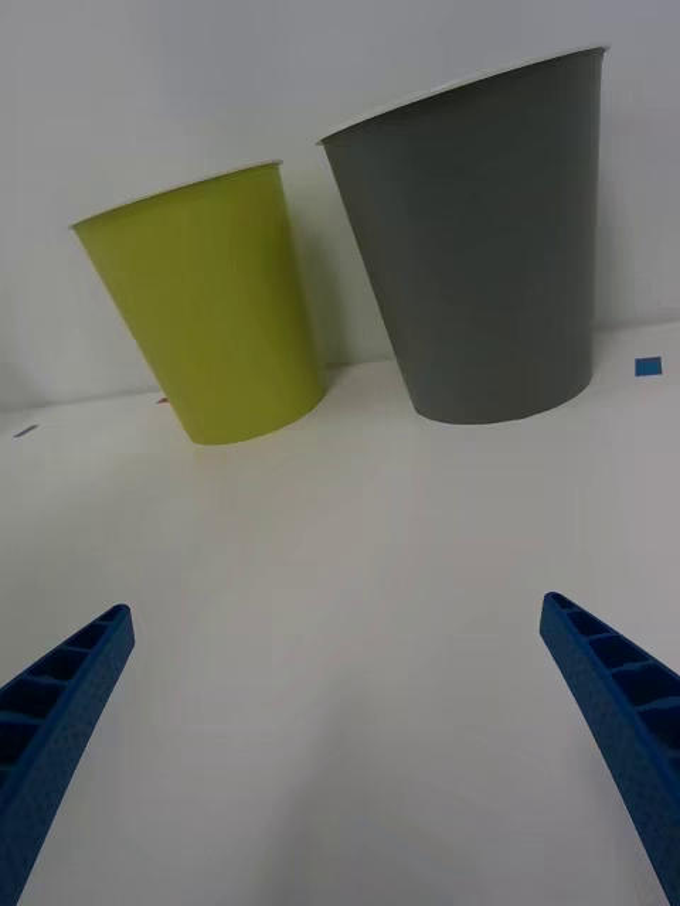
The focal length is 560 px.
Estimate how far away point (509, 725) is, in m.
0.22
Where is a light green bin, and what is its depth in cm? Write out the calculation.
Pixel: (221, 319)
Endpoints: (174, 190), (247, 439)
Span in the image = sqrt((247 - 174)**2 + (439 - 190)**2) = 259 px
Actual span ~ 22.7 cm
Depth = focal length * actual span / span in the image = 560 * 22.7 / 259 = 49.1 cm
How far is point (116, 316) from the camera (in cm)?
77.5
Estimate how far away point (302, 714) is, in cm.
24.6
